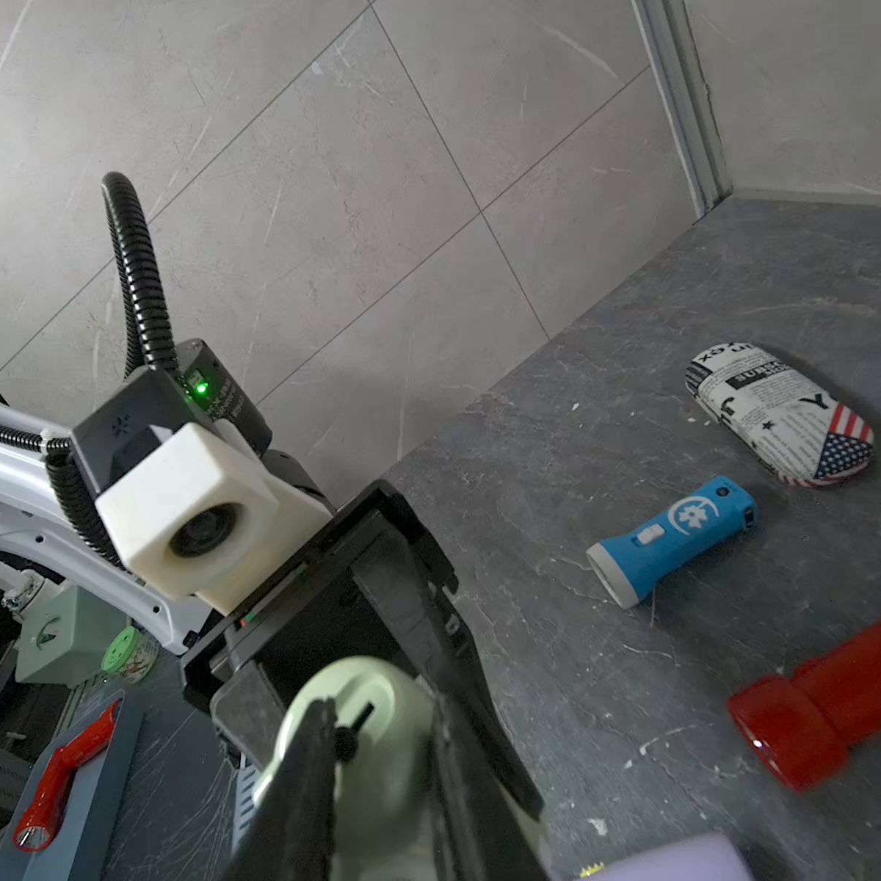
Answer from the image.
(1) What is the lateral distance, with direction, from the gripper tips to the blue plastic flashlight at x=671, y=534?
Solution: right 8.0 inches
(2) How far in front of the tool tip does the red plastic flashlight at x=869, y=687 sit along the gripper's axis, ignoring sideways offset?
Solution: ~4.3 inches
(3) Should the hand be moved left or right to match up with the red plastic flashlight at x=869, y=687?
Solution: right
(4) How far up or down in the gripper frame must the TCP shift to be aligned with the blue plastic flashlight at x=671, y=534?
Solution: down 5.1 inches
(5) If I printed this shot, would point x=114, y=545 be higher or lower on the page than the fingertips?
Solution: higher
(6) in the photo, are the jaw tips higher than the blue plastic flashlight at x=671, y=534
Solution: no
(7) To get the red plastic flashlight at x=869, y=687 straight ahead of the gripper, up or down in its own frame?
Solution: down
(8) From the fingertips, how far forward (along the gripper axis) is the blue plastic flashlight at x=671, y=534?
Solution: ~9.1 inches
